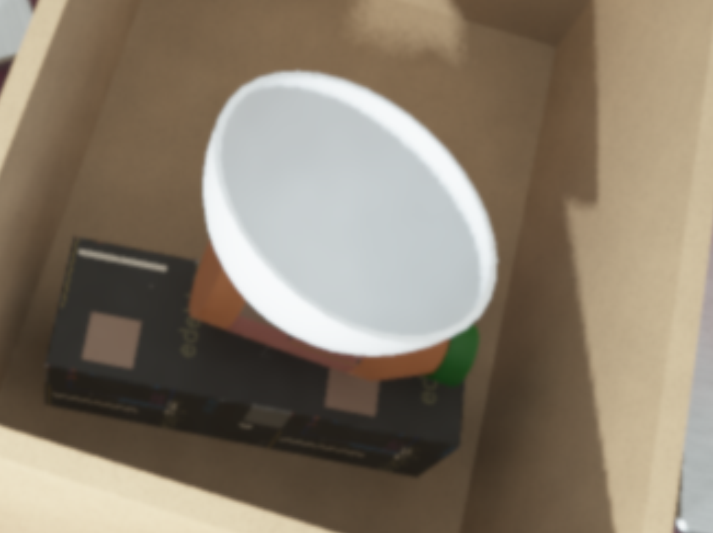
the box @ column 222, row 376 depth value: 56.5cm.
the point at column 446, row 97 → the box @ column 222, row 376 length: 24.7cm.
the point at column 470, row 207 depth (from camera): 52.9cm.
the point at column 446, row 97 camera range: 72.9cm.
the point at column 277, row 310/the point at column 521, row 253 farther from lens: The point at column 521, row 253.
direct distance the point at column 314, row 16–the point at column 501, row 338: 21.6cm.
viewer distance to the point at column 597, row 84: 64.6cm.
